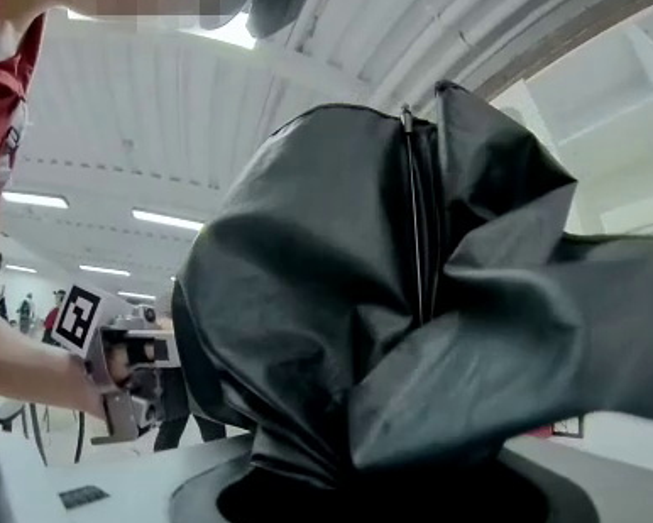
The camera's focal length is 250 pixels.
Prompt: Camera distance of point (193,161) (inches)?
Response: 101.6 in.

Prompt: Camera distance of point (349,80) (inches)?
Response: 65.4 in.

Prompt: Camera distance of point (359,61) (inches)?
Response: 62.3 in.

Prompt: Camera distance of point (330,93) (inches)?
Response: 65.7 in.

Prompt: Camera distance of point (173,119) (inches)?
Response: 80.0 in.

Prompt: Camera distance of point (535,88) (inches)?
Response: 24.4 in.

